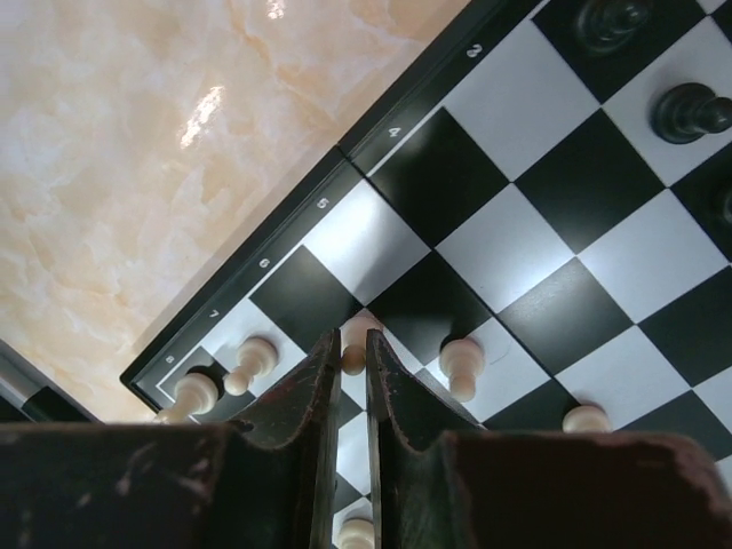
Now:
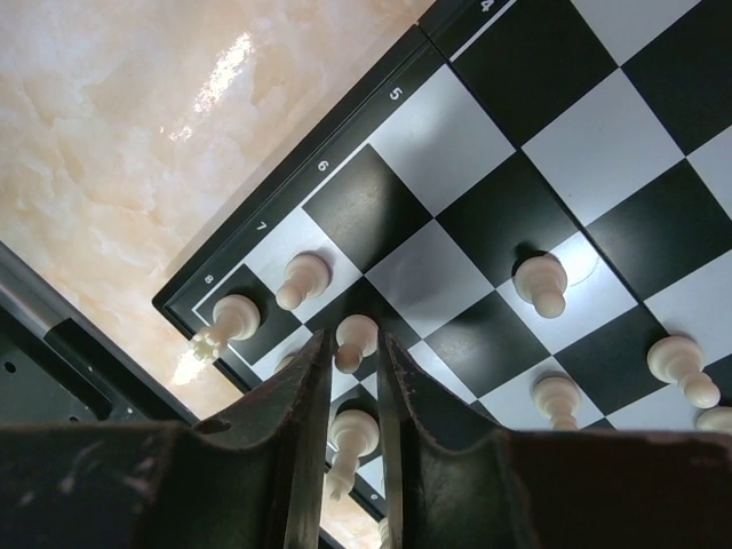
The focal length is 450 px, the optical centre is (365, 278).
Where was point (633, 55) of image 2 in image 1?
[522, 173]
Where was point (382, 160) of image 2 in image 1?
[316, 258]
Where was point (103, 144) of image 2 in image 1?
[71, 237]
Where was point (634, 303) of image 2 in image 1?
[546, 378]
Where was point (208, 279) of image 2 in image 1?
[169, 359]
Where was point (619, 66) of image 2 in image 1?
[511, 182]
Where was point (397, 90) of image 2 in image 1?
[324, 200]
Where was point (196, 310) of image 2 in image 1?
[160, 386]
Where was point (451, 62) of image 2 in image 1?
[368, 177]
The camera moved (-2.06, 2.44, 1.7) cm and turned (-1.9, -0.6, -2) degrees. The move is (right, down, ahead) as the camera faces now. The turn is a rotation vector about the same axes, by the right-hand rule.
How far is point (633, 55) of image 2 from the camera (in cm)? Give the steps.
Match in image 1: (522, 173)
Lens distortion: small
Without the rotation = (522, 173) rotated by (1.9, 0.6, 2) degrees = (532, 162)
Parallax in y = 162 - 55 = 107 px
Pixels from centre = 162 - 278 = -116 px
Depth = (focal length · move down - pixels from centre · move ahead) / parallax = (450 · 2.44 - (-116) · 1.7) / 107 = (1098 - (-197.2)) / 107 = 1295.2 / 107 = 12.1 cm
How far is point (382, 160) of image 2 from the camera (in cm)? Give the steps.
Match in image 1: (316, 258)
Lens distortion: small
Without the rotation = (316, 258) rotated by (1.9, 0.6, 2) degrees = (322, 241)
Parallax in y = 241 - 160 = 81 px
Pixels from centre = 241 - 278 = -37 px
Depth = (focal length · move down - pixels from centre · move ahead) / parallax = (450 · 2.44 - (-37) · 1.7) / 81 = (1098 - (-62.9)) / 81 = 1160.9 / 81 = 14.3 cm
